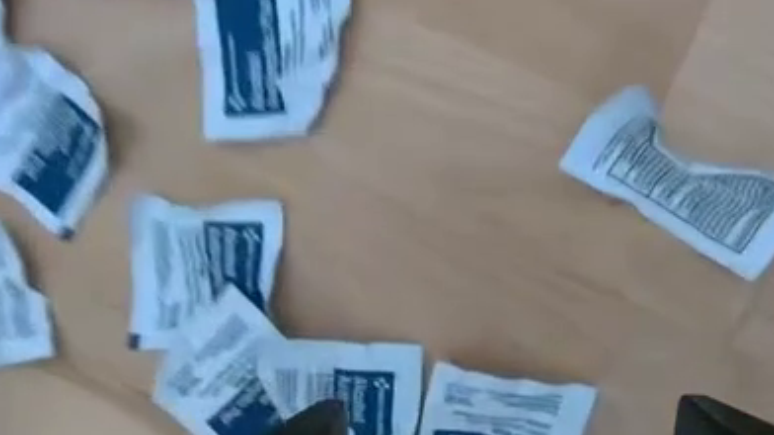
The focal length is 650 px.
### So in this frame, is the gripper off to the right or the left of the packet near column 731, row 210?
Left

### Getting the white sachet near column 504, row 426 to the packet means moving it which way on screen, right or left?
Right

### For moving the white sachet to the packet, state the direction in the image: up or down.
Up

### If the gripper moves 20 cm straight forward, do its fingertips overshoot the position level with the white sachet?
Yes

